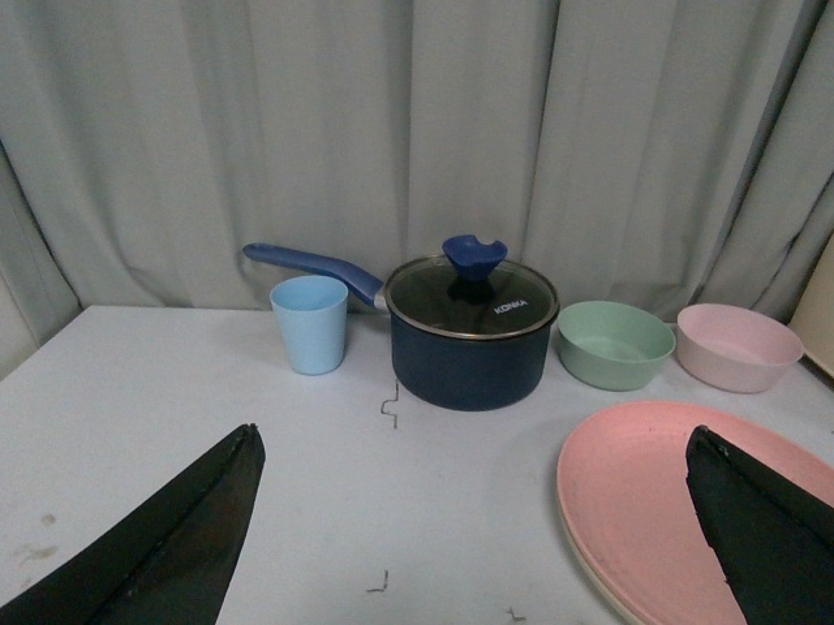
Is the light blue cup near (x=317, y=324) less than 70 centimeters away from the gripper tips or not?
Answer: yes
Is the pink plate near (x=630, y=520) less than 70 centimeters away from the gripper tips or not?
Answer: yes
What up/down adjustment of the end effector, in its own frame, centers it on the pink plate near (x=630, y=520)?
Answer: 25.3 centimeters down
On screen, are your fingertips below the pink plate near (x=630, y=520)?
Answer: no
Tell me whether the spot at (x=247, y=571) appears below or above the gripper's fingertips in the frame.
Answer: below
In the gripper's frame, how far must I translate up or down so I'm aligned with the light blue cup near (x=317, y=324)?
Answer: 18.6 centimeters down
